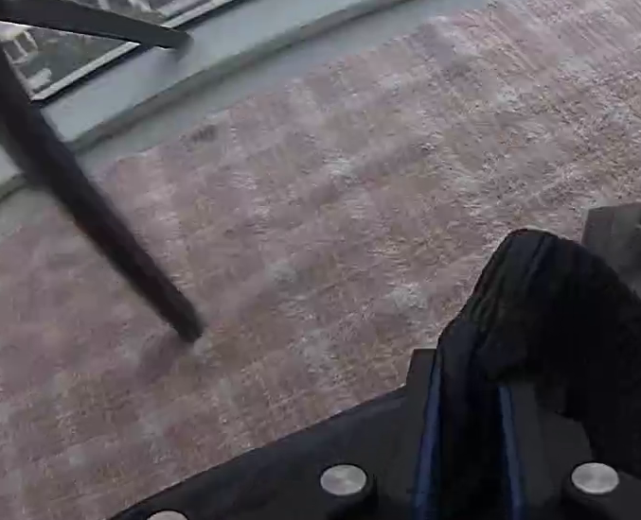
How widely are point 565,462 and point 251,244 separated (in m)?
0.174

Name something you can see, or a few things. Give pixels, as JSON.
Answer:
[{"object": "dark ribbed waistband", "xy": [610, 343]}, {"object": "tripod leg", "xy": [70, 192]}, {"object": "checked cloth", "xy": [562, 78]}]

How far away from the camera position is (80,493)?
8.16 inches

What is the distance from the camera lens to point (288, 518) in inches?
2.82

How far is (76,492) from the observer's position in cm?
20.8

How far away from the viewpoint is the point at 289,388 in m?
0.203

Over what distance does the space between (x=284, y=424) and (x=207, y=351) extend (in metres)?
0.043

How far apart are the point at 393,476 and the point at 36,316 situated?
228mm

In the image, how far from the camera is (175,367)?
0.723 ft

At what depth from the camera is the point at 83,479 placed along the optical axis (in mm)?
209

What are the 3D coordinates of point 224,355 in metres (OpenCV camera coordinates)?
(-0.037, 0.036, 0.217)

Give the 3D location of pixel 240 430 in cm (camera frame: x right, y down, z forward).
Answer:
(-3.1, 6.0, 20.1)

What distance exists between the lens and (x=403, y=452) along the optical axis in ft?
0.273

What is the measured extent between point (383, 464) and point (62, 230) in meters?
0.241

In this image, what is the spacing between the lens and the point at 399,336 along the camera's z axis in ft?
0.660
